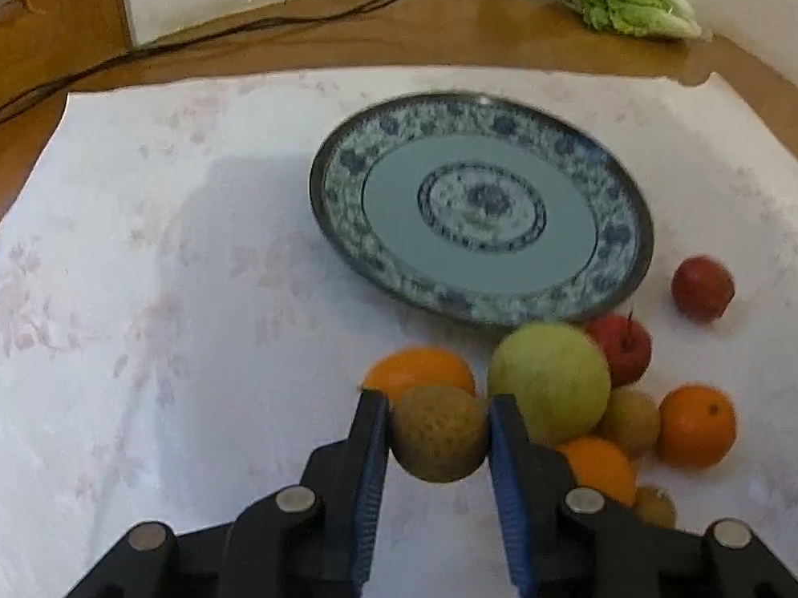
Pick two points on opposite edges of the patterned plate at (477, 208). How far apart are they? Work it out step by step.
Physical size ≈ 17.2 cm
Edges: (317, 154), (648, 265)
Size in the image = sqrt((648 - 317)^2 + (265 - 154)^2) = 349 px
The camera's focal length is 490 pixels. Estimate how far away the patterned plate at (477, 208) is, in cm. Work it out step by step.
Depth = focal length * physical size / size in the image = 490 * 17.2 / 349 = 24.1 cm
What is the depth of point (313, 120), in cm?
29.5
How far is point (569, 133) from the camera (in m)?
0.285
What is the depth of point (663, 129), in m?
0.343
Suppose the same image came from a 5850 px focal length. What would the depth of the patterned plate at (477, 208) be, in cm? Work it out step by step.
Depth = focal length * physical size / size in the image = 5850 * 17.2 / 349 = 288.3 cm
